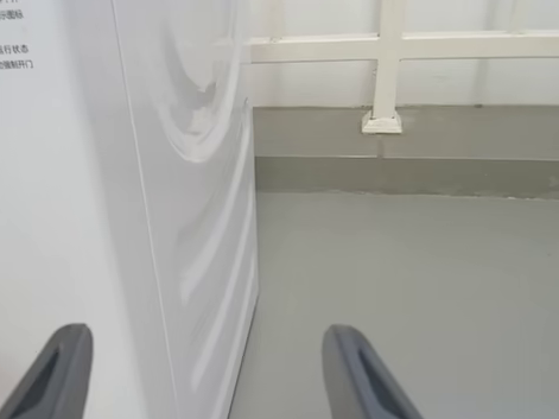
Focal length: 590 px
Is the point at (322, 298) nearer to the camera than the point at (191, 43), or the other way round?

point at (191, 43)

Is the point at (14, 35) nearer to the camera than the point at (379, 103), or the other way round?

point at (14, 35)

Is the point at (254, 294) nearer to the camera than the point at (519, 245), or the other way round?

point at (254, 294)

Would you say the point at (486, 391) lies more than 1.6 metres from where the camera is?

No

